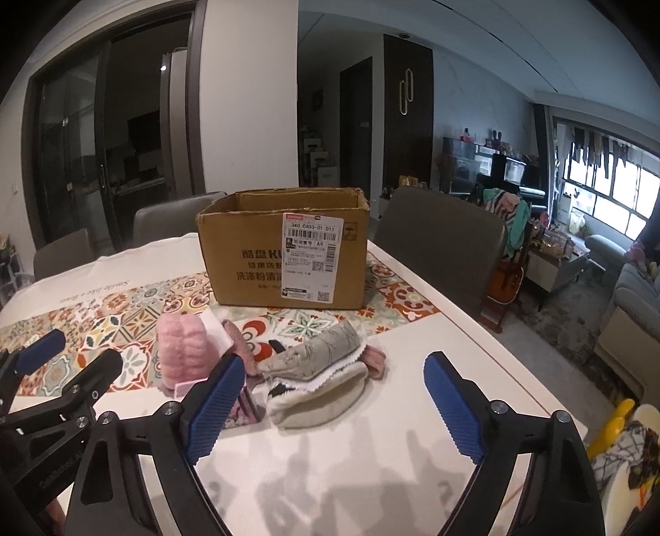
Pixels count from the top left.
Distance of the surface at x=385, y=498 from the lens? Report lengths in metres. 0.15
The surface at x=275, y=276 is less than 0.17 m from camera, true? No.
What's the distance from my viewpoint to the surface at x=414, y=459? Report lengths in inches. 7
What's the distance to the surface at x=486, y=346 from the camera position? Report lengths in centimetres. 29
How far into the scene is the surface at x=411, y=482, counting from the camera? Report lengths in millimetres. 162
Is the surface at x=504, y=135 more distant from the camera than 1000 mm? Yes.
